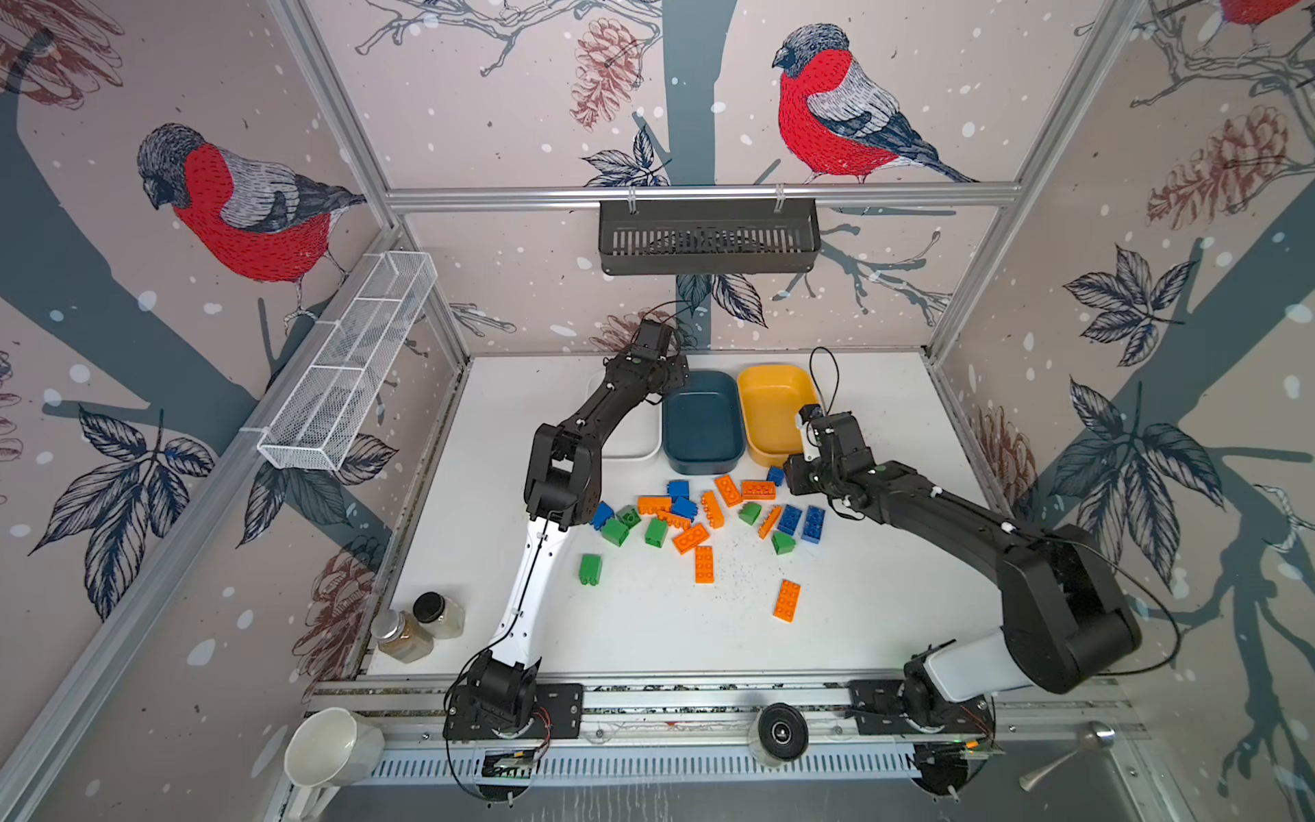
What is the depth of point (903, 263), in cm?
109.6
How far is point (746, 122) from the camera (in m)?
0.884
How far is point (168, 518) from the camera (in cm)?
56.2
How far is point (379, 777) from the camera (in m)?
0.704
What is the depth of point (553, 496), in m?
0.674
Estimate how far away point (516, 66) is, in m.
0.812
